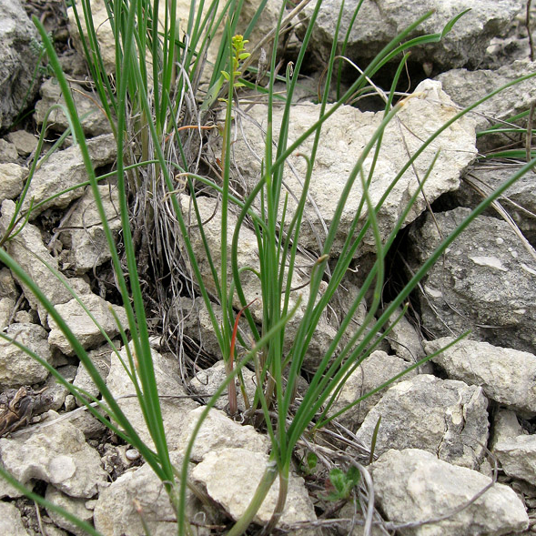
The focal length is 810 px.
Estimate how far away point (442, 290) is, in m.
0.466
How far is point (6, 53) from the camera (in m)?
0.520
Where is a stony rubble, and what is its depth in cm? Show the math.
Location: (443, 495)
Edge pixels: (374, 479), (525, 528)
Size in the image = sqrt((525 - 374)^2 + (528 - 479)^2) = 159 px
Actual size ≈ 6.9 cm
Depth = focal length * actual size / size in the image = 810 * 6.9 / 159 = 35.2 cm
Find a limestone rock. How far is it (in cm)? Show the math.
Location: (349, 152)
Edge pixels: (240, 174), (475, 148)
Size in the image = sqrt((475 - 240)^2 + (174 - 148)^2) = 236 px
Actual size ≈ 14.3 cm
Depth = focal length * actual size / size in the image = 810 * 14.3 / 236 = 49.1 cm
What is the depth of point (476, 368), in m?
0.420
